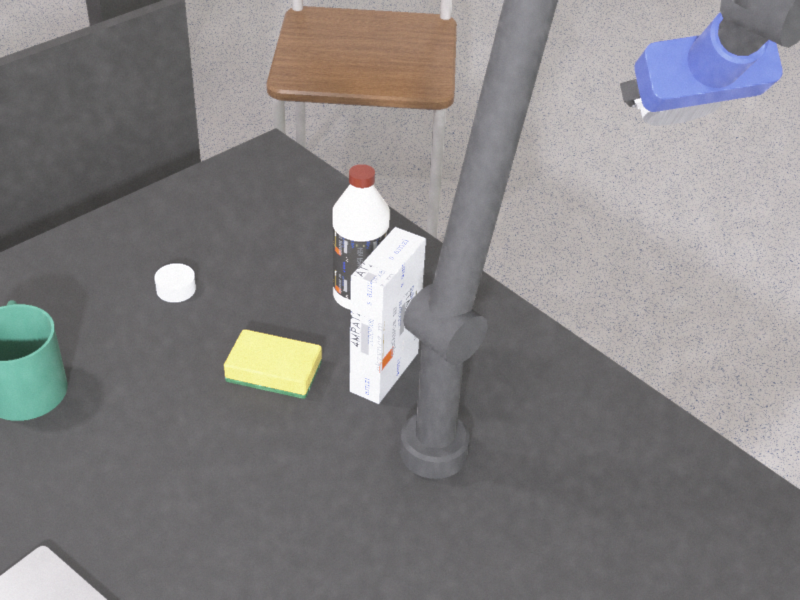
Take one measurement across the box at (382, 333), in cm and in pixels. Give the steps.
Actual size ~ 19.6 cm
Endpoints: (378, 403), (390, 233)
Apparent size = sqrt((390 - 378)**2 + (403 - 233)**2) = 170 px
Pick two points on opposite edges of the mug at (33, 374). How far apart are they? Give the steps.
Actual size ~ 12.2 cm
Endpoints: (33, 306), (33, 417)
Apparent size = 417 - 306 = 111 px
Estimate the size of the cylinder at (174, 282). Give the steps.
Actual size ~ 4.6 cm
Endpoints: (156, 285), (194, 280)
Apparent size = sqrt((194 - 156)**2 + (285 - 280)**2) = 38 px
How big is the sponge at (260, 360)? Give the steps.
Actual size ~ 10.1 cm
Endpoints: (230, 354), (316, 373)
Apparent size = sqrt((316 - 230)**2 + (373 - 354)**2) = 88 px
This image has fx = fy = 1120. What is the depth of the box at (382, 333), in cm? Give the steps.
Depth = focal length * actual size / apparent size = 1120 * 19.6 / 170 = 129.1 cm
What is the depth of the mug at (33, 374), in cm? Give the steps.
Depth = focal length * actual size / apparent size = 1120 * 12.2 / 111 = 123.1 cm
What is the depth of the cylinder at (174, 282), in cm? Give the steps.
Depth = focal length * actual size / apparent size = 1120 * 4.6 / 38 = 135.6 cm
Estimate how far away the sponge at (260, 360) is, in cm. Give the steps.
Depth = focal length * actual size / apparent size = 1120 * 10.1 / 88 = 128.5 cm
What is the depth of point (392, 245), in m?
1.21
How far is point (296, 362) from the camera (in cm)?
128.0
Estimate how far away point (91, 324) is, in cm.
135.4
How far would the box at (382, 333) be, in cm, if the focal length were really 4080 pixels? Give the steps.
Depth = focal length * actual size / apparent size = 4080 * 19.6 / 170 = 470.4 cm
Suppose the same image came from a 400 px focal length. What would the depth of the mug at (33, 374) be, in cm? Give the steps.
Depth = focal length * actual size / apparent size = 400 * 12.2 / 111 = 44.0 cm
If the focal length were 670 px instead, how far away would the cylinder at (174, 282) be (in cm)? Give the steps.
Depth = focal length * actual size / apparent size = 670 * 4.6 / 38 = 81.1 cm
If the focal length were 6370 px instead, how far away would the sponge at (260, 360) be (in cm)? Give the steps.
Depth = focal length * actual size / apparent size = 6370 * 10.1 / 88 = 731.1 cm
